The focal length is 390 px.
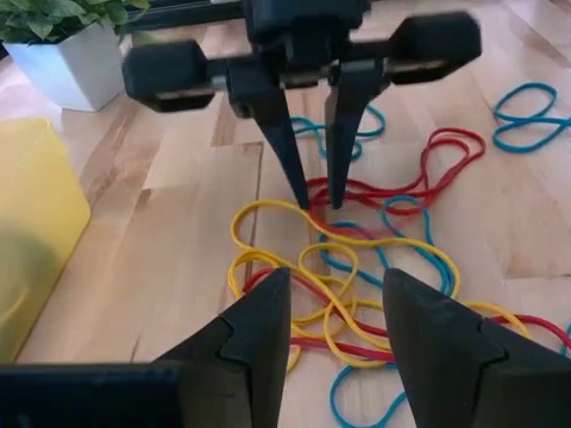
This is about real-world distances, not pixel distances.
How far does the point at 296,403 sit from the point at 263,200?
127 mm

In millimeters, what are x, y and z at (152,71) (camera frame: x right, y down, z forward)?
(-66, -70, 194)

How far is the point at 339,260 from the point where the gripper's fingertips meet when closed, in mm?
102

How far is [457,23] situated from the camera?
19.1 centimetres

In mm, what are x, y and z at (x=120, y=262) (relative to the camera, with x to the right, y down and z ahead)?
(-98, 29, 235)

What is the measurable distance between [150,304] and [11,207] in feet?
0.275

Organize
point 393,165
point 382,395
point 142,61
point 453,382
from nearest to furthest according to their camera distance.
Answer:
point 453,382
point 382,395
point 142,61
point 393,165

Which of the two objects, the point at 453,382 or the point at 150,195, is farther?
the point at 150,195

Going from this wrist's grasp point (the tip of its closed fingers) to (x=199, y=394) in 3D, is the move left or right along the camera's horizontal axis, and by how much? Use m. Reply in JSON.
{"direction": "left", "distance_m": 0.024}

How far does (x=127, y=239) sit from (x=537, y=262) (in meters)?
0.236

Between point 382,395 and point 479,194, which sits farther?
point 479,194

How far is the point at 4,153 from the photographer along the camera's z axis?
25.1 centimetres

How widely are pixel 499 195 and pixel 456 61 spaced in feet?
0.273

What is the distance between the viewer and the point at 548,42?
34.6cm

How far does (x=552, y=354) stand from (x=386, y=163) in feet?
0.696

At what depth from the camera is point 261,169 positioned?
277 mm

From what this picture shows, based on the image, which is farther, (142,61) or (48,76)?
(48,76)

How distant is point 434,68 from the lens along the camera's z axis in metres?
0.228

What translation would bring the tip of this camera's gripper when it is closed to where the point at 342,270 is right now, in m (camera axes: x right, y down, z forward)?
(0.015, 0.010, 0.096)

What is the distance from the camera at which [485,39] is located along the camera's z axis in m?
0.365

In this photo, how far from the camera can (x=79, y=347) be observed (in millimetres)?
198

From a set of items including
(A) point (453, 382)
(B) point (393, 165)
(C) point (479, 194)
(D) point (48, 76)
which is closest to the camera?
(A) point (453, 382)

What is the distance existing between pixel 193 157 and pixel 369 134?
0.135 m

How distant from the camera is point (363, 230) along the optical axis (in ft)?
0.728

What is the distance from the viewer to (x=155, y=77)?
0.195m

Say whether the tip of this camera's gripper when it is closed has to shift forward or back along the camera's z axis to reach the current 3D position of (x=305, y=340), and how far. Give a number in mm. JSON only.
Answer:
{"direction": "forward", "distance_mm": 69}

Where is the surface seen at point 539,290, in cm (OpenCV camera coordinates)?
(12.3, 3.7, 18.0)
